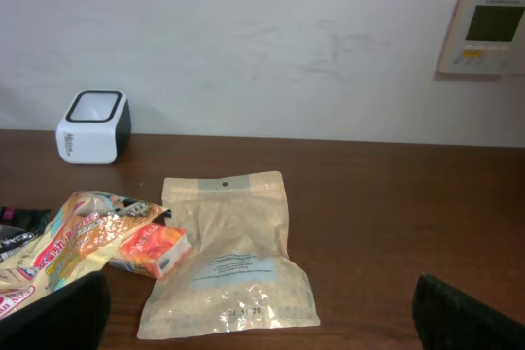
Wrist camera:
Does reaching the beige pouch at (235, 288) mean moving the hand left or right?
Left.
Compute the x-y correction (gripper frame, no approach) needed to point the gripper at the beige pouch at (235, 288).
21 millimetres left and 126 millimetres down.
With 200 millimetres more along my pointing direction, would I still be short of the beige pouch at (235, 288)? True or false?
False.
